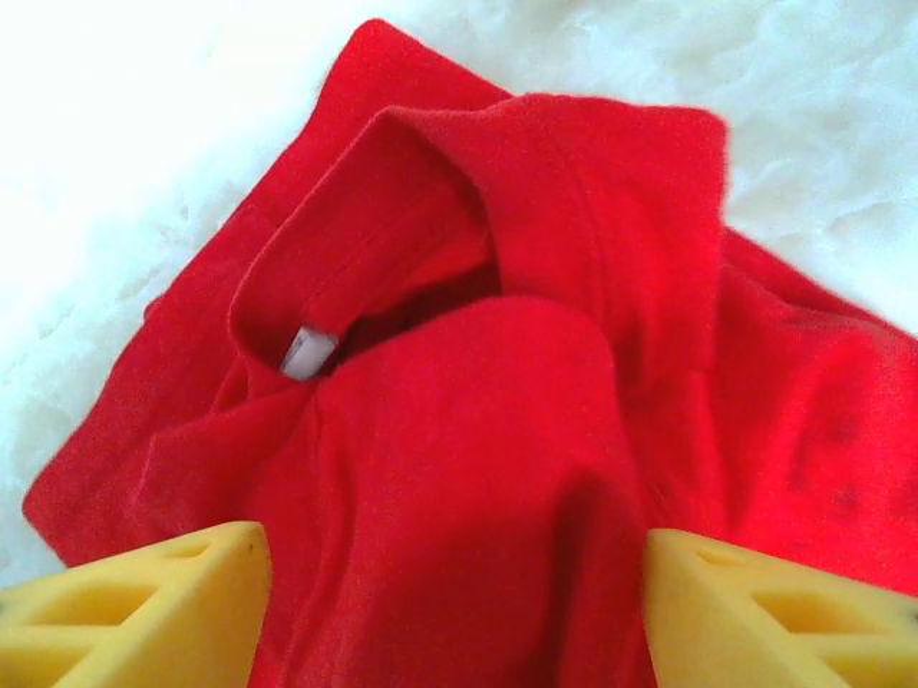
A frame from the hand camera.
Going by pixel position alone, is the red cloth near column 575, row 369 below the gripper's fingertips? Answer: no
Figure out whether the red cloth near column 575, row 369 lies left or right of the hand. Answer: right
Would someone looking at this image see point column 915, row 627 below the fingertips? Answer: yes
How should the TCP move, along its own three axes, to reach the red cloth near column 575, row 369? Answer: right: 0.020 m, up: 0.029 m, forward: 0.012 m
